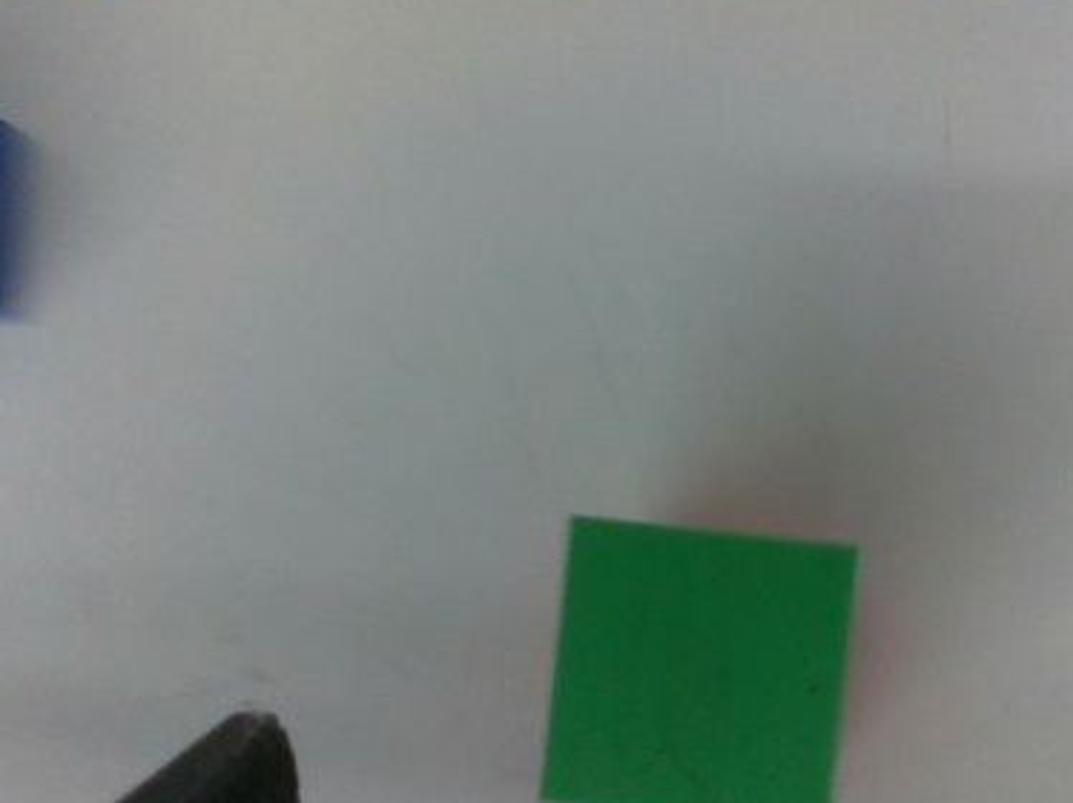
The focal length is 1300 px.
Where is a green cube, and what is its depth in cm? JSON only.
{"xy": [707, 612], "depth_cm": 22.1}
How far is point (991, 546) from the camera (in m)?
0.31
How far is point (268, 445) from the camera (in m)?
0.34
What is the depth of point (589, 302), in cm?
33.1
